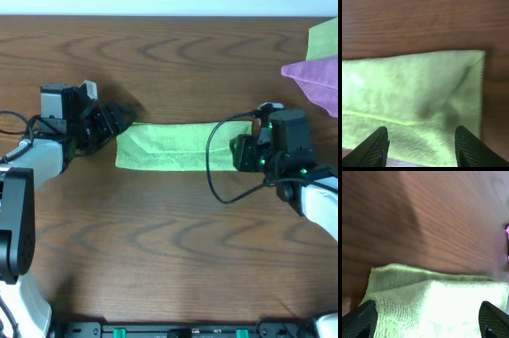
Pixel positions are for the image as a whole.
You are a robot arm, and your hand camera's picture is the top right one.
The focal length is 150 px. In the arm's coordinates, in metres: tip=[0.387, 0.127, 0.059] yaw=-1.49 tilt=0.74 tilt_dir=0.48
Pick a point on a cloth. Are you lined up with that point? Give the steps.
Cloth: at (388, 93)
Spot straight below the gripper: (437, 132)
Offset right in the picture: about -0.055 m
Offset up in the picture: about 0.041 m
Picture right, in the arm's axes = (cos(yaw), sin(yaw)) = (cos(-1.49), sin(-1.49)) = (0.081, -0.997)
Picture up, in the arm's axes = (-sin(yaw), cos(yaw)) = (0.997, 0.081)
Move = offset right * picture right + offset up * picture up = -0.055 * (0.081, -0.997) + 0.041 * (0.997, 0.081) = (0.036, 0.058) m
Target = tip + move = (0.387, 0.127) + (0.036, 0.058) = (0.423, 0.185) m
Distance to move = sqrt(0.036^2 + 0.058^2) = 0.068 m
Lined up (within 0.02 m)? 0.068 >= 0.02, so no
